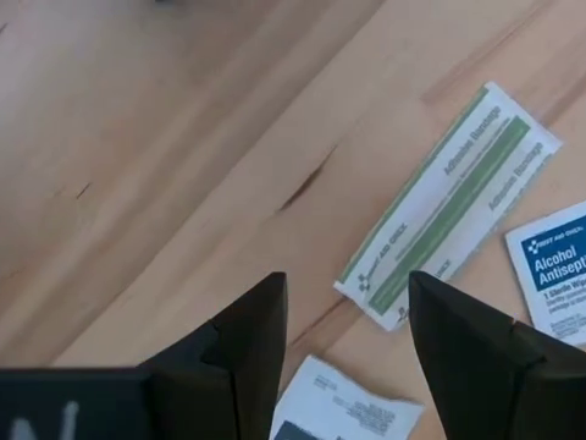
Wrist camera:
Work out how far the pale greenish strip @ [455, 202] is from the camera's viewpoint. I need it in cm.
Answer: I'd say 13.6 cm.
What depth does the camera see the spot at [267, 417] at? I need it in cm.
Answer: The depth is 8.4 cm.
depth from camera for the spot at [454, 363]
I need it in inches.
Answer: Somewhere near 3.0 in.
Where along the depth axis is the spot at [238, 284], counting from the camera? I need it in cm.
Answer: Somewhere near 14.1 cm.
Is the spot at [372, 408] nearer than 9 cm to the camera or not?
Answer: Nope.
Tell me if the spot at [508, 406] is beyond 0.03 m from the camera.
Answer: Yep.
